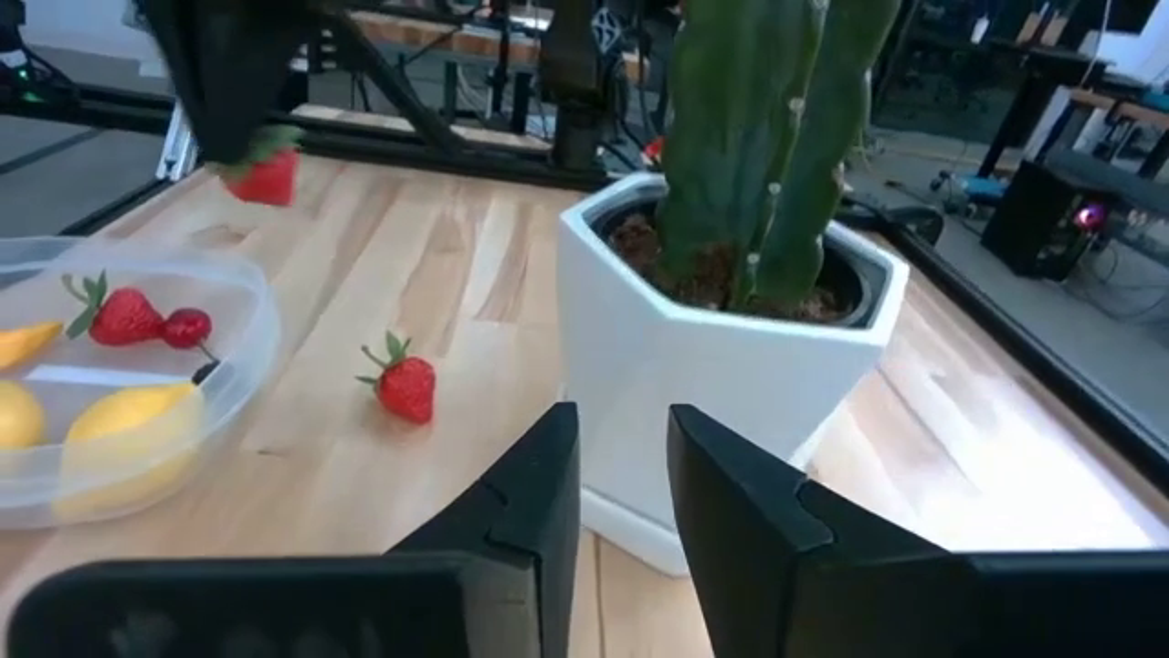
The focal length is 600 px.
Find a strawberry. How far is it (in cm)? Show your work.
Location: (404, 386)
Edges: (378, 399), (422, 360)
Apparent size = sqrt((422 - 378)^2 + (399 - 360)^2) = 59 px
Physical size ≈ 3.0 cm
Distance from the camera = focal length * physical size / apparent size = 600 * 3.0 / 59 = 30.5 cm
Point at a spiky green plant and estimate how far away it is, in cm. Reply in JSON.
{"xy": [773, 55], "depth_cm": 18.6}
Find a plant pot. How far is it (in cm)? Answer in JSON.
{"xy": [660, 353], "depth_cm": 19.9}
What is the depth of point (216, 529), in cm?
25.1
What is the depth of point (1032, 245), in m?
2.92
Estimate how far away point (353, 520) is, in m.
0.27
